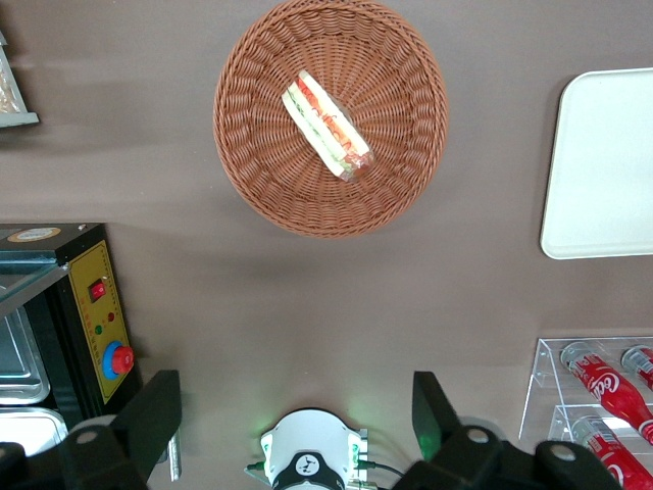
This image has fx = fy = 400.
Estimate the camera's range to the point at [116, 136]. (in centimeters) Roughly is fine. 55 cm, roughly.
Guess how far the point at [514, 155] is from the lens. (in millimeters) I'd estimate 559 mm.
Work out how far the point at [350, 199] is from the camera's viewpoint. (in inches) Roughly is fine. Estimated at 22 in.
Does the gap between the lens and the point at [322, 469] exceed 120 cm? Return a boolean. false
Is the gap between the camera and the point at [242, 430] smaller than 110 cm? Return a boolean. true
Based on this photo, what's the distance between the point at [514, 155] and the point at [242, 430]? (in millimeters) About 670 mm, straight-line.
